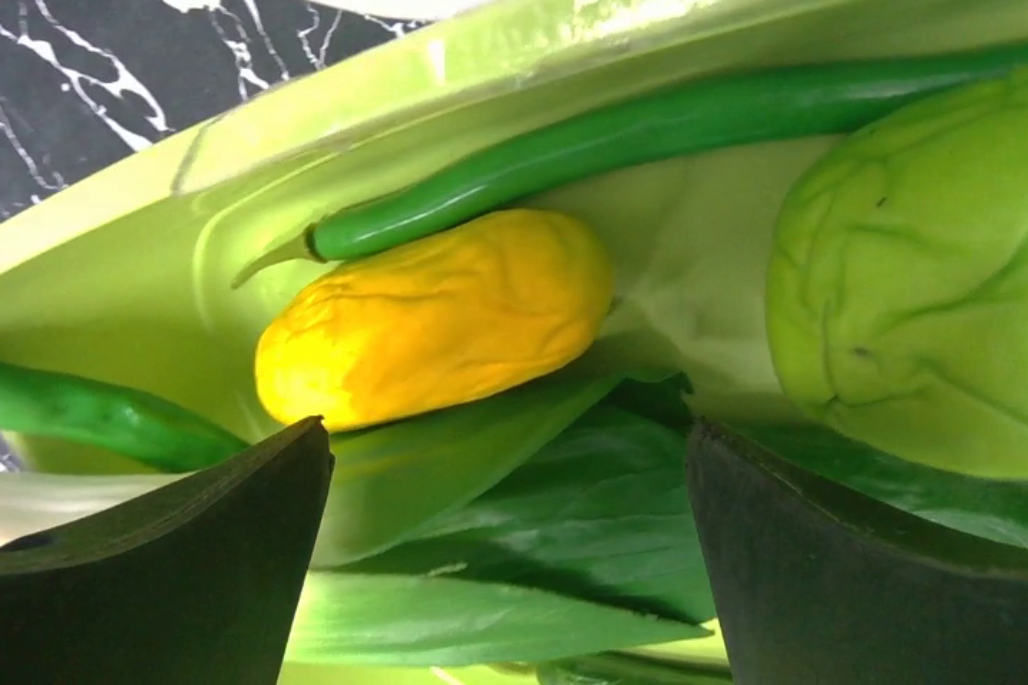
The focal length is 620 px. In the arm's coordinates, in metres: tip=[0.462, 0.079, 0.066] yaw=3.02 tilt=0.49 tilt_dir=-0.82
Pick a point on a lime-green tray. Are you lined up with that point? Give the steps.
Lime-green tray: pixel (89, 290)
Going straight down, the gripper lands at: (512, 417)
Offset right in the picture: about -0.115 m
Offset up in the picture: about 0.020 m
Picture right, in the arm's axes = (cos(yaw), sin(yaw)) = (cos(3.02), sin(3.02)) = (-0.993, 0.121)
Picture up, in the arm's axes = (-sin(yaw), cos(yaw)) = (-0.121, -0.993)
Move = offset right * picture right + offset up * picture up = -0.115 * (-0.993, 0.121) + 0.020 * (-0.121, -0.993) = (0.112, -0.034) m
Target = tip + move = (0.462, 0.079) + (0.112, -0.034) = (0.574, 0.045) m
Distance to move = sqrt(0.112^2 + (-0.034)^2) = 0.117 m
Lined up (within 0.02 m)? 0.117 >= 0.02, so no
